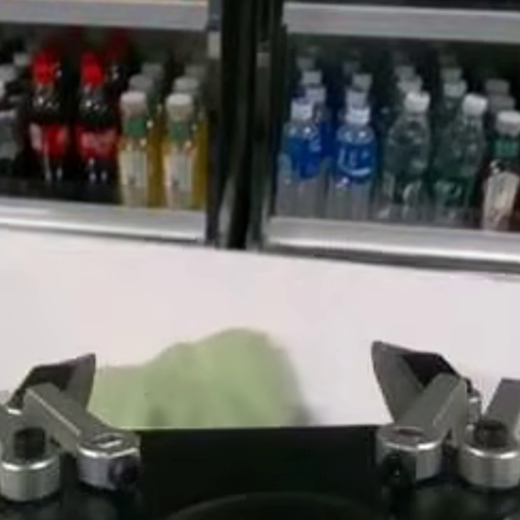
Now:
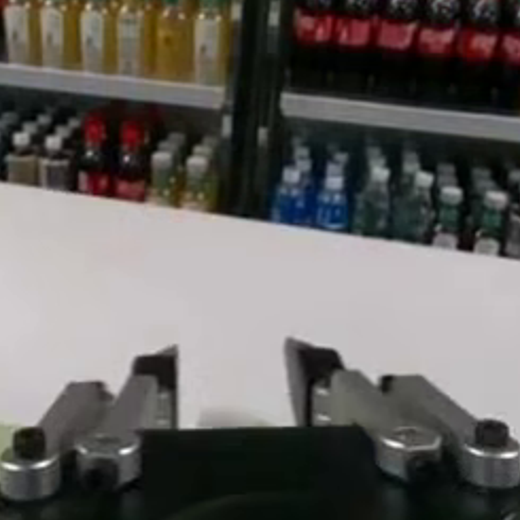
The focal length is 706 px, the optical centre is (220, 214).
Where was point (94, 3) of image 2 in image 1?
out of view
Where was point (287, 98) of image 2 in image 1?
[292, 9]
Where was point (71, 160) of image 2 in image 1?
[19, 109]
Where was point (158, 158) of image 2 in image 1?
[129, 99]
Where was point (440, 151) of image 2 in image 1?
[485, 64]
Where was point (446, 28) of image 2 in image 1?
out of view
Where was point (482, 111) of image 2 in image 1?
out of view
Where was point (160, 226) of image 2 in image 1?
[101, 285]
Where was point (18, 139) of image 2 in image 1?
out of view
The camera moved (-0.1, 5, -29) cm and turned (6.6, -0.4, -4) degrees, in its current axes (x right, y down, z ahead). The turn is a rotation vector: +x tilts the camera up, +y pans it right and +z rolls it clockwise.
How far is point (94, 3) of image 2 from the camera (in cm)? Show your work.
Match in image 1: out of view, so can't triangulate
Depth ≈ 127.5 cm
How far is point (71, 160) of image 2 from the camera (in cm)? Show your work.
Match in image 1: (19, 109)
Lens distortion: small
Without the rotation = (19, 109) rotated by (-6.6, 0.4, 4) degrees = (31, 178)
Disparity in x = 31 − 71 = -40 px
Pixels from centre = 31 − 220 = -189 px
Depth = (focal length × move right − pixels from centre × move ahead) / disparity = (706 × (-0.1) − (-189) × (-29)) / (-40) = (-70.6 − 5481) / (-40) = -5551.6 / (-40) = 138.8 cm
